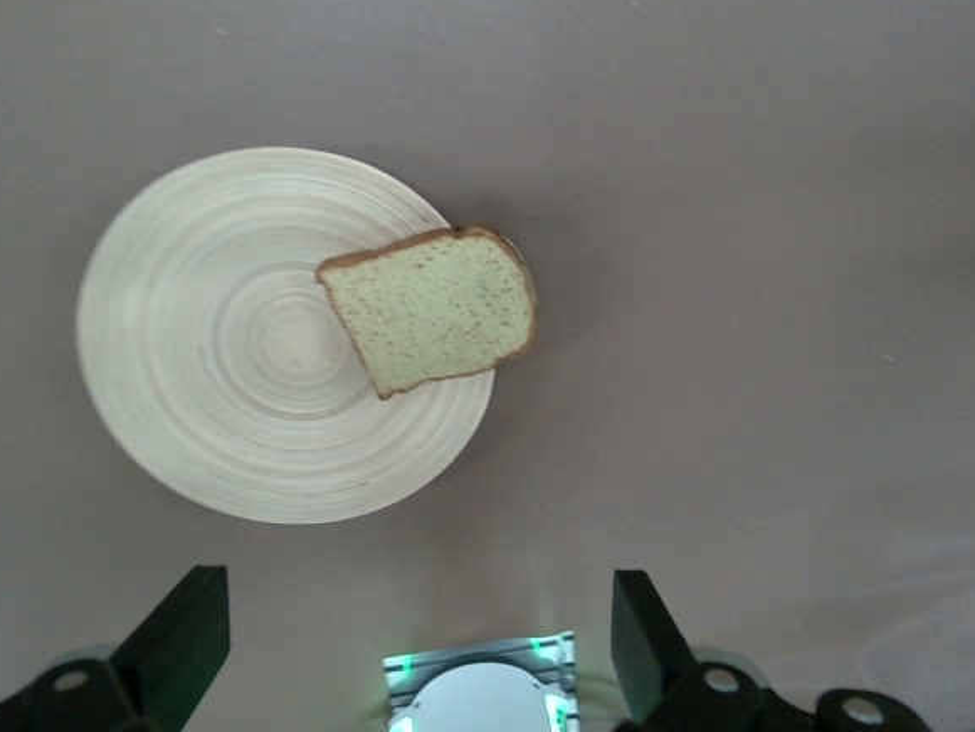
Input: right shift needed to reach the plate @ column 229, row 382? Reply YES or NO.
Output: NO.
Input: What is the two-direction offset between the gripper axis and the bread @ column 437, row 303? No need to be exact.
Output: 1 centimetre left, 6 centimetres up.
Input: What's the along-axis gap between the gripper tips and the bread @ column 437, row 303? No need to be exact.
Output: ~31 centimetres.
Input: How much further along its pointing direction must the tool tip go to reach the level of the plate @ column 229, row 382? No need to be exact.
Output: ~35 centimetres.
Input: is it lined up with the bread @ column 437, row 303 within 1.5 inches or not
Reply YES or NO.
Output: NO.
